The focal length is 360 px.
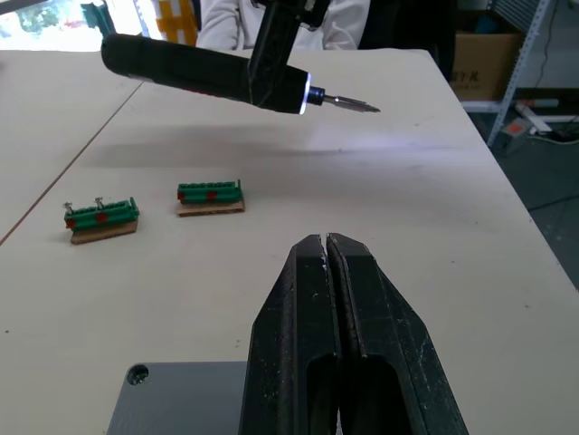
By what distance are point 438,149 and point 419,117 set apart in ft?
0.22

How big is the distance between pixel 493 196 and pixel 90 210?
321 millimetres

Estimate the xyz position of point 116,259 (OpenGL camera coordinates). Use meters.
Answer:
(-0.123, -0.030, -0.251)

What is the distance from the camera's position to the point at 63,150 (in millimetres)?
357

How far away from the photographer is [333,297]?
0.07 metres

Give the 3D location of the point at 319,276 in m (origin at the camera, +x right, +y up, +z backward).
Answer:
(0.006, -0.012, -0.073)

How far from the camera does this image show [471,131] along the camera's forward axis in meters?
0.38

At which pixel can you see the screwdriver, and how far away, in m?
(209, 77), 0.288 m

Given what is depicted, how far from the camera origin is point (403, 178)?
0.32 meters

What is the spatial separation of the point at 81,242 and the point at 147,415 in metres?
0.18

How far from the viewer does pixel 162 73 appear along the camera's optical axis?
0.29 meters

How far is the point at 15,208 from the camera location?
294 millimetres

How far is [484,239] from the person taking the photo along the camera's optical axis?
0.26 meters

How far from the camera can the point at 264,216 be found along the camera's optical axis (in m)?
0.28

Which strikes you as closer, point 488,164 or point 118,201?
point 118,201

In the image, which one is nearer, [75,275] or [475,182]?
[75,275]

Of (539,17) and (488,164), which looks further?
(539,17)

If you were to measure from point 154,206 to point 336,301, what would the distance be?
25.2 cm
